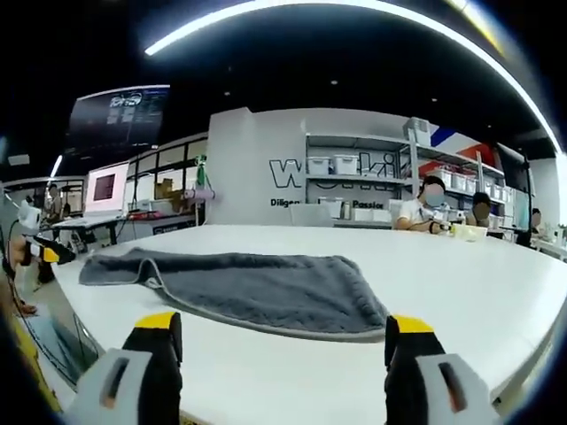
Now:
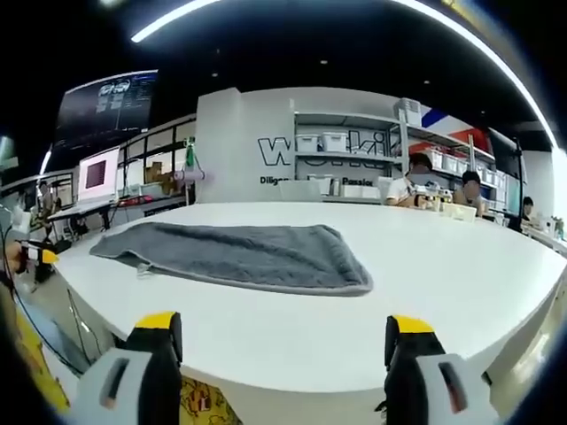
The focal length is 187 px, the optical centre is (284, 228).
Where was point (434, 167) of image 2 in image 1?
[444, 187]
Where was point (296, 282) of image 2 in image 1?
[316, 326]
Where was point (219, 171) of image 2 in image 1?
[229, 191]
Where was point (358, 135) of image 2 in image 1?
[368, 156]
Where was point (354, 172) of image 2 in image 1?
[365, 194]
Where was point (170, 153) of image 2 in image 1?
[181, 170]
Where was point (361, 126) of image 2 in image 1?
[372, 147]
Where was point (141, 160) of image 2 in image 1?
[152, 175]
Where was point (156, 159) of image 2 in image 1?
[167, 176]
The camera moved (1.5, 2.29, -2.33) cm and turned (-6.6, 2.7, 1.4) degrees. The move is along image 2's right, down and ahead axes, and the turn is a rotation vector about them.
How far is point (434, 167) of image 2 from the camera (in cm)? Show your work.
Same point in image 1: (444, 187)
Lens distortion: too large to triangulate
Estimated depth: about 194.3 cm
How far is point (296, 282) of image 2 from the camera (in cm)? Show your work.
Same point in image 1: (316, 326)
Lens distortion: too large to triangulate
Estimated depth: about 24.4 cm
